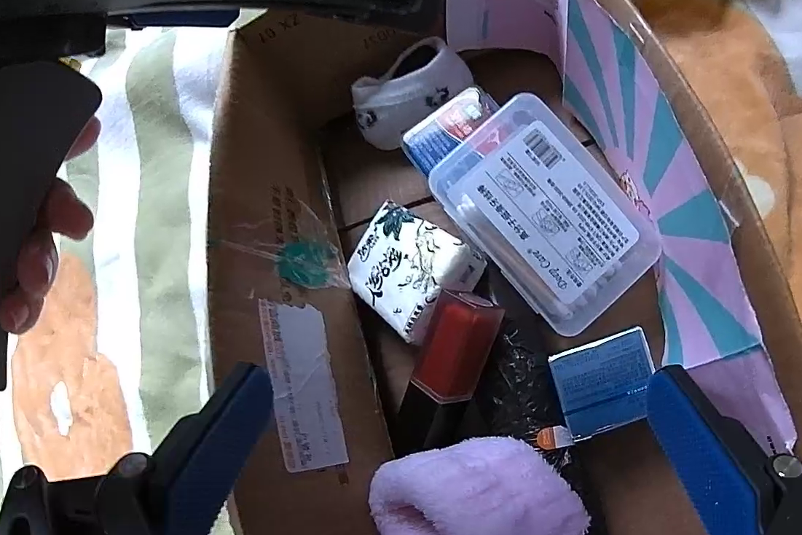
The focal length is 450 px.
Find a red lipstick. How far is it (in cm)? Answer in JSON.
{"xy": [455, 345], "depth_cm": 17.4}
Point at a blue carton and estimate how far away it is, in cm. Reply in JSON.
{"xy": [602, 378], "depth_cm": 15.4}
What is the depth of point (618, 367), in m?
0.15
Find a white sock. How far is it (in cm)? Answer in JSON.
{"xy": [407, 90], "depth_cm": 22.2}
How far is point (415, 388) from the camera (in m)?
0.18
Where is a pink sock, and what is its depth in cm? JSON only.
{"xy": [478, 510], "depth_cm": 11.6}
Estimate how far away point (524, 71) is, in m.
0.24
